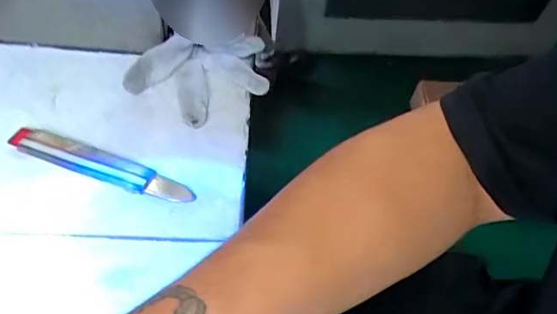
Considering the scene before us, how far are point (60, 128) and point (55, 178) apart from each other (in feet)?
0.17

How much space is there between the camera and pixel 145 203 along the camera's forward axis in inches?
16.68

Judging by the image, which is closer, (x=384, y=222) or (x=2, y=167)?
(x=384, y=222)

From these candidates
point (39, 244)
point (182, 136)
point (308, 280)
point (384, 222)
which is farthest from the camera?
point (182, 136)

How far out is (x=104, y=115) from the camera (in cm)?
46.0

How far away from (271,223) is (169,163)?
0.21 meters

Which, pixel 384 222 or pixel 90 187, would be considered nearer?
pixel 384 222

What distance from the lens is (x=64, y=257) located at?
399mm

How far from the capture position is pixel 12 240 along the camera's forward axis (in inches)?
15.71

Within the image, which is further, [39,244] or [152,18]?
[152,18]

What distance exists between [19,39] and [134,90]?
0.14 metres

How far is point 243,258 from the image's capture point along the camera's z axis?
24.1 centimetres

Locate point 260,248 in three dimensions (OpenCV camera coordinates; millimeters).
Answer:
(-9, 45, 245)

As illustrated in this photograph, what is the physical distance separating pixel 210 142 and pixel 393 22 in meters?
0.97

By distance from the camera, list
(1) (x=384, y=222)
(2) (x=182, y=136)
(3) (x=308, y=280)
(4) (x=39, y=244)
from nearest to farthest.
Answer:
(3) (x=308, y=280), (1) (x=384, y=222), (4) (x=39, y=244), (2) (x=182, y=136)

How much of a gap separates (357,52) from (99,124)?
3.334 ft

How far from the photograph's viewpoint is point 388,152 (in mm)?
288

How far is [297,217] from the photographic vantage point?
0.27 m

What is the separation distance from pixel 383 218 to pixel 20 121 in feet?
1.14

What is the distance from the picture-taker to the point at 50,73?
1.596ft

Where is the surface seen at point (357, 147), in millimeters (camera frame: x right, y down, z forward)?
(49, -6, 306)

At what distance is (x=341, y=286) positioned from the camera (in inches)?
10.78

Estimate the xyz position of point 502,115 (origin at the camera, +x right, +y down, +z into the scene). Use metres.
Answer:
(0.131, -0.024, 0.287)
